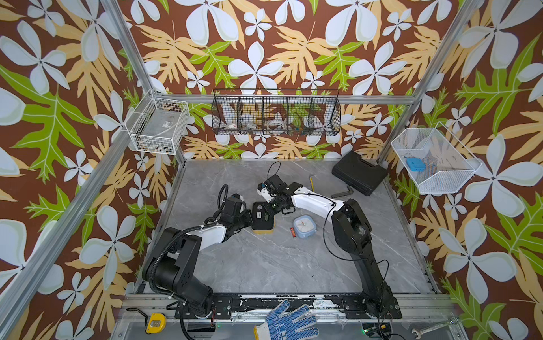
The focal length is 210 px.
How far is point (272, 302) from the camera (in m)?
0.77
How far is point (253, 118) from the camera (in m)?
1.01
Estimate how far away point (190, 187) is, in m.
1.11
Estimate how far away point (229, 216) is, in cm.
74.3
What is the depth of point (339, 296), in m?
0.79
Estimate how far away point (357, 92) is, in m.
0.94
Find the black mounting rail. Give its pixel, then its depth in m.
(327, 306), 0.768 m
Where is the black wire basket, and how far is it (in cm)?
(240, 110), 98.4 cm
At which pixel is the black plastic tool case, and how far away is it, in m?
(366, 176), 1.104 m
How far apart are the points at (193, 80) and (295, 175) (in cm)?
68.0
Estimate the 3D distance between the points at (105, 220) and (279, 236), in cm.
64.5
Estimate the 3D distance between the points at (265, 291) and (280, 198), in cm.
36.9
